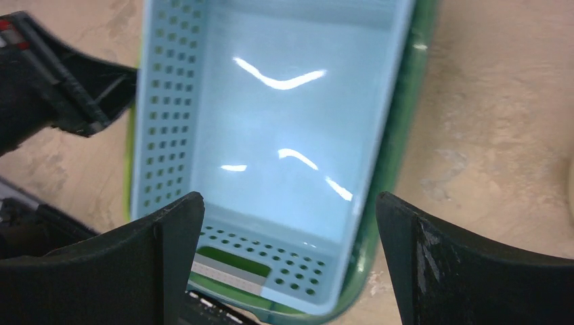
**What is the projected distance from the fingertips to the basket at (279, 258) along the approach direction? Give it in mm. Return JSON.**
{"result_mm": 34}

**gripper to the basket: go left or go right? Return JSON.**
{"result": "left"}

